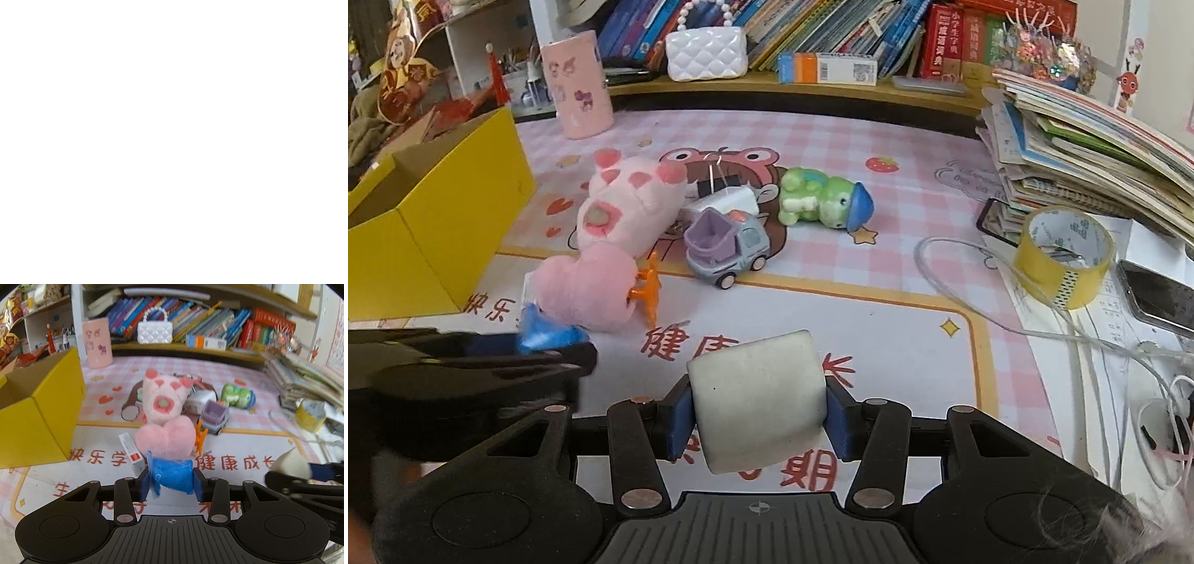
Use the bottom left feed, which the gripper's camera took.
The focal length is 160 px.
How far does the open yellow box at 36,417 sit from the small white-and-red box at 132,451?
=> Taking depth into account, the small white-and-red box at 132,451 and the open yellow box at 36,417 are 13.0 cm apart.
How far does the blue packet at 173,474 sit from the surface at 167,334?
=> Taking depth into account, the surface at 167,334 and the blue packet at 173,474 are 52.2 cm apart.
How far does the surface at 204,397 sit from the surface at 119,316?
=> Taking depth into account, the surface at 119,316 and the surface at 204,397 are 51.7 cm apart.
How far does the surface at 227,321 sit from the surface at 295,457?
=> Taking depth into account, the surface at 295,457 and the surface at 227,321 are 56.9 cm apart.
